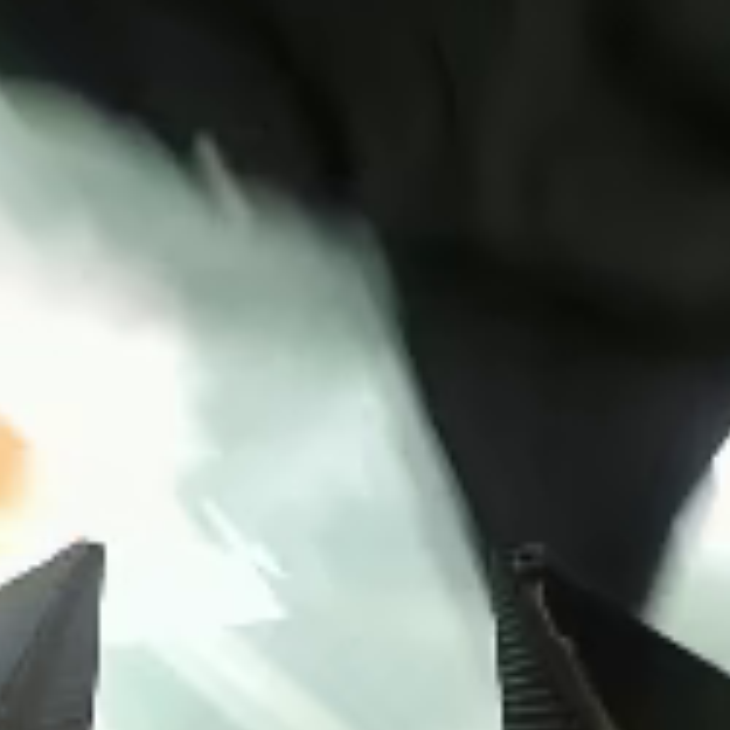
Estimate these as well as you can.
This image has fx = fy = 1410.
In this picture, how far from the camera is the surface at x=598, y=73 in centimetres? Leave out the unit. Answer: 35.6
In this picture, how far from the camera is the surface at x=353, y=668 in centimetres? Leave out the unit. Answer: 37.4
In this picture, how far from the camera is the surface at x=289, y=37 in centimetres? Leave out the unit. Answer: 28.7
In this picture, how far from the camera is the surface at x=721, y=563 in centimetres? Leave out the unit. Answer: 49.4
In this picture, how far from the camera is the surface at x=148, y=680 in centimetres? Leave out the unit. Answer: 32.3
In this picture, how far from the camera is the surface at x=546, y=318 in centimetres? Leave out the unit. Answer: 37.5
